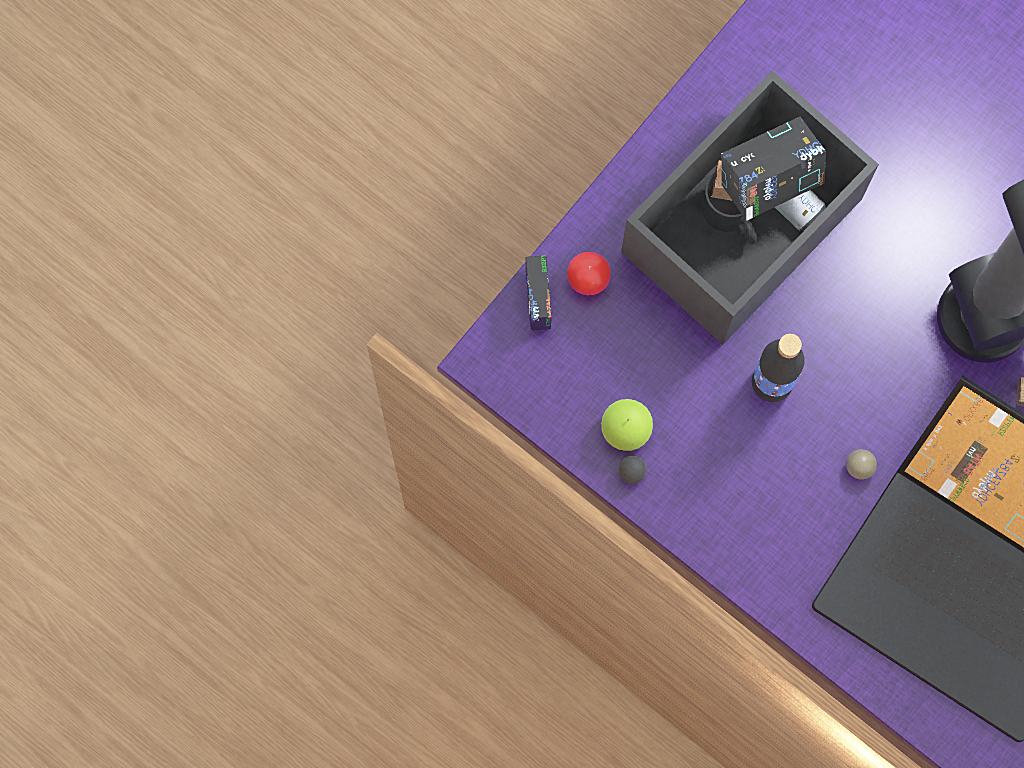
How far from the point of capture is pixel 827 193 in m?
3.666

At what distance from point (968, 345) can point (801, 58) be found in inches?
19.56

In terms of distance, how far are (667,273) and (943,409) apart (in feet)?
1.403

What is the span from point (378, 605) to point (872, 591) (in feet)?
3.521

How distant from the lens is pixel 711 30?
453.5cm

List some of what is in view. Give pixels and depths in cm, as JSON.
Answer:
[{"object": "box", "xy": [538, 292], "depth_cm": 356.2}]

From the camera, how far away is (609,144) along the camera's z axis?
176.72 inches

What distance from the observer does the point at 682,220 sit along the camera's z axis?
3657mm

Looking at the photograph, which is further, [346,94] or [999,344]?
[346,94]

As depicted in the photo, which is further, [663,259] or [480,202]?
[480,202]

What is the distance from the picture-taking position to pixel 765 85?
3526mm

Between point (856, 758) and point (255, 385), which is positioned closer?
point (856, 758)

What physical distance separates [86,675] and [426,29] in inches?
50.91

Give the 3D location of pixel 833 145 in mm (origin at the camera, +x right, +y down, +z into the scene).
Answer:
(452, -336, 3546)

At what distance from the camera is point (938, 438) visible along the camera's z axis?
349.5cm

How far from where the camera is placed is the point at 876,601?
3.529 metres

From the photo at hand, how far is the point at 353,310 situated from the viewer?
14.508 ft

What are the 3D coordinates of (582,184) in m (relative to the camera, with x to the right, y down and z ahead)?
(0.125, -0.354, 4.473)
